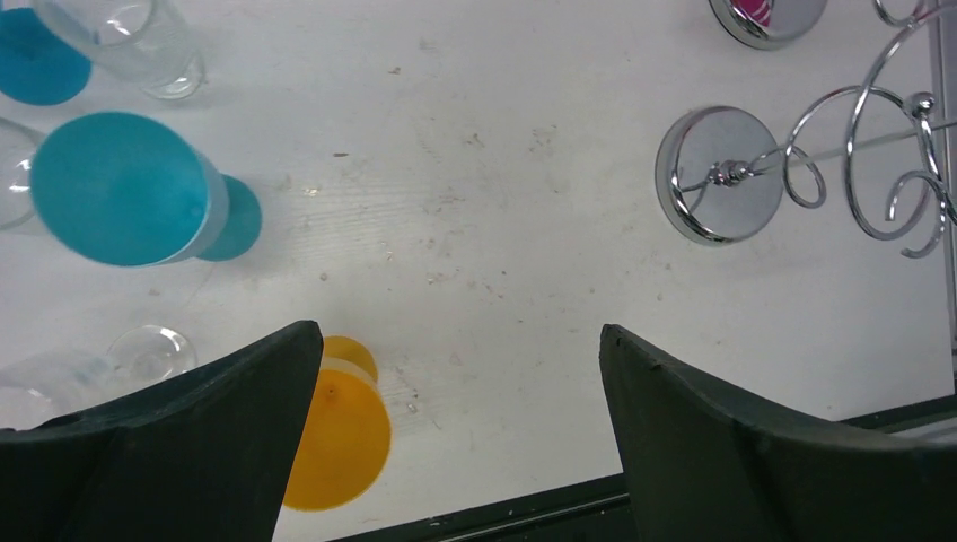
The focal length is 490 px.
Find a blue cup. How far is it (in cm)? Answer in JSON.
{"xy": [138, 203], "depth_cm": 26.3}
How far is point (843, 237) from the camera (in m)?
0.57
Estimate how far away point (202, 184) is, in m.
0.27
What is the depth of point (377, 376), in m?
0.45
